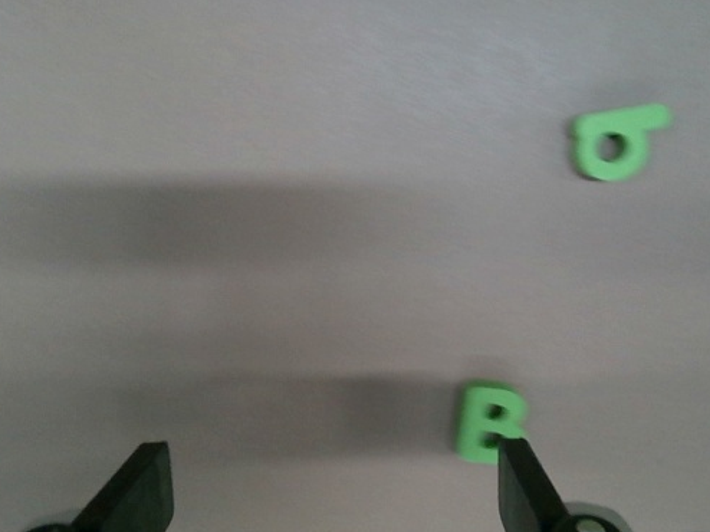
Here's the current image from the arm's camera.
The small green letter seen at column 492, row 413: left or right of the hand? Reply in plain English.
Relative to the end effector, the small green letter seen at column 492, row 413 falls on the right.
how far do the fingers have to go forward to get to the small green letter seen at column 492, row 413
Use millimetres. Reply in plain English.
Counting only the direction the gripper points, the small green letter seen at column 492, row 413 is ahead of the jaw tips by 50 mm.
